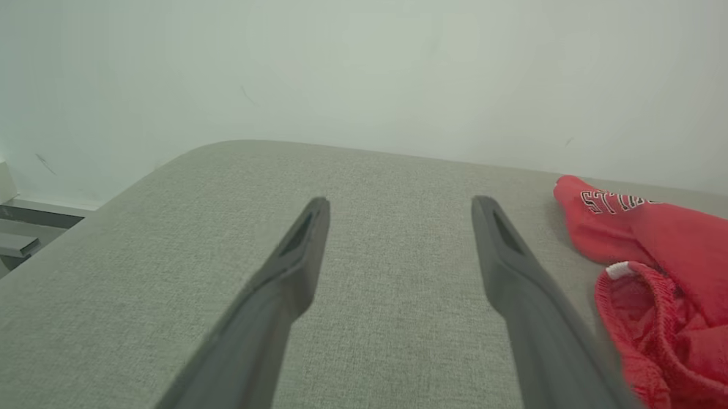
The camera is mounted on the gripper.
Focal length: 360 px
lens-to-spot at pixel (517,48) distance = 21.9in.
closer to camera (the spot at pixel (261,151) vs the spot at pixel (641,234)) = The spot at pixel (641,234).
the spot at pixel (198,239) range from camera = 12.3in.
the spot at pixel (266,39) vs the spot at pixel (584,283) nearer = The spot at pixel (584,283).
distance camera to the spot at pixel (578,170) = 24.8in.
Distance (the spot at pixel (266,39), the spot at pixel (578,170)) = 24.0in.
